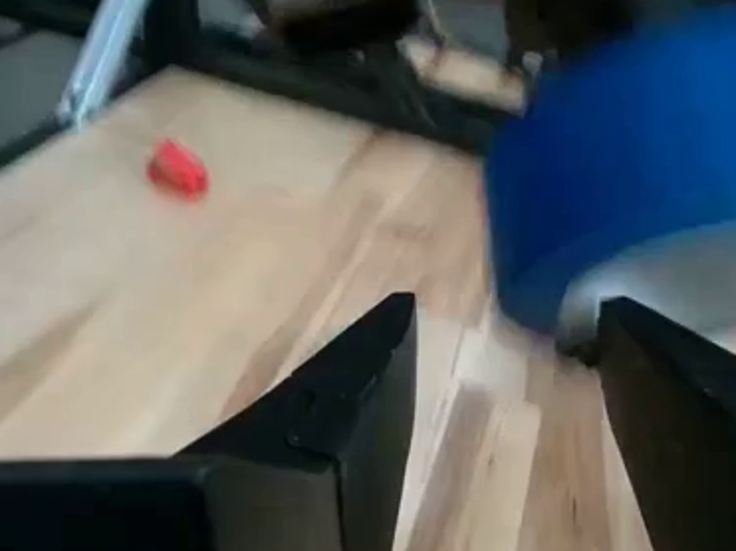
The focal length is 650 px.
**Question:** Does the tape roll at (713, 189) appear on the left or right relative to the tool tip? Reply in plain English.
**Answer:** To reach the tape roll at (713, 189), the hand has to go right.

